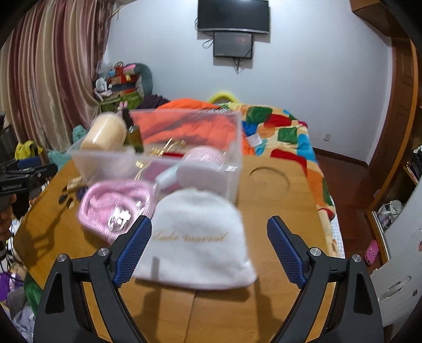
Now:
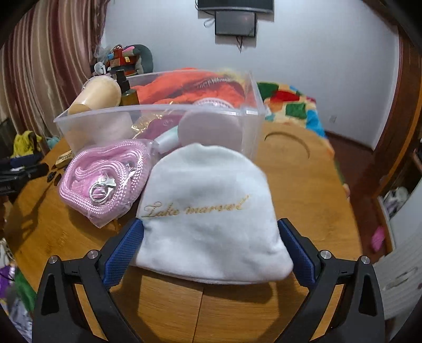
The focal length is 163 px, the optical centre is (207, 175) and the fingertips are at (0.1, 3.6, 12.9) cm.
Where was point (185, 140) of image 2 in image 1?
[182, 182]
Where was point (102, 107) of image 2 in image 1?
[112, 145]
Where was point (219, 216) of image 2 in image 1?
[208, 244]
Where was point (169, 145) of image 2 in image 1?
[168, 181]
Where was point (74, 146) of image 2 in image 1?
[85, 173]
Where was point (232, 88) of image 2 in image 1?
[226, 119]
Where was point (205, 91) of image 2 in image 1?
[201, 122]
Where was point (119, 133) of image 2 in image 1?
[126, 168]
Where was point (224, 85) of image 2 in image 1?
[218, 116]
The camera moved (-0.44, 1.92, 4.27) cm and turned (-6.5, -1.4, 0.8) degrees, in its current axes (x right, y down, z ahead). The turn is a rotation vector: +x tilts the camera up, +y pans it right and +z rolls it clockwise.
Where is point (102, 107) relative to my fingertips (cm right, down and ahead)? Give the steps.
Match in image 1: (112, 145)
Lens distortion: too large to triangulate
Depth by eye ≈ 16.0 cm
Right of the camera ≈ -13.1 cm
Down from the camera ≈ -8.5 cm
From the fingertips = (right, down, depth) − fingertips = (-13.1, -8.5, 16.0) − (0.1, 3.6, 12.9) = (-13.2, -12.1, 3.1) cm
Between the fingers? no
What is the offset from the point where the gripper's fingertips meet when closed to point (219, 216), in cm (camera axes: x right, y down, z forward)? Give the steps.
Match in image 1: (208, 244)
Lens distortion: small
Without the rotation = (208, 244) rotated by (6.5, 1.4, -0.8) degrees = (213, 223)
Disparity in y = 223 − 216 = 7 px, too small to triangulate
Depth by eye ≈ 9.2 cm
Right of the camera = (x − centre x) × depth ÷ focal length = (219 − 207) × 9.2 ÷ 163 = 0.7 cm
Down from the camera = (y − centre y) × depth ÷ focal length = (216 − 175) × 9.2 ÷ 163 = 2.3 cm
From the fingertips = (right, down, depth) − fingertips = (0.7, 2.3, 9.2) − (0.1, 3.6, 12.9) = (0.6, -1.3, -3.7) cm
Between the fingers? no
